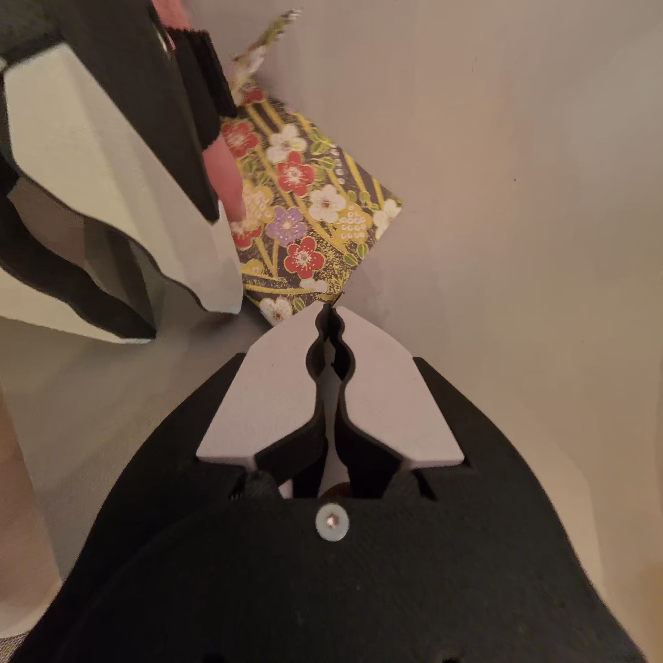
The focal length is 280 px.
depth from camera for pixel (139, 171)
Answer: 2.5 inches
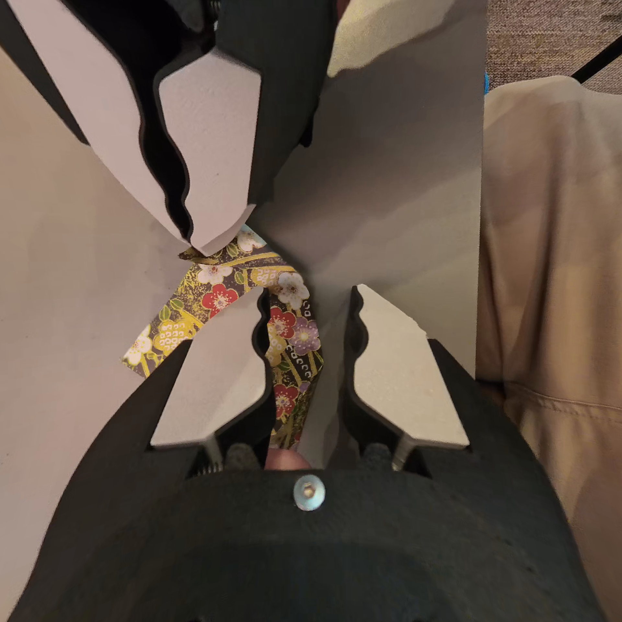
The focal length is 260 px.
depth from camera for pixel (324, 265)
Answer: 5.8 inches
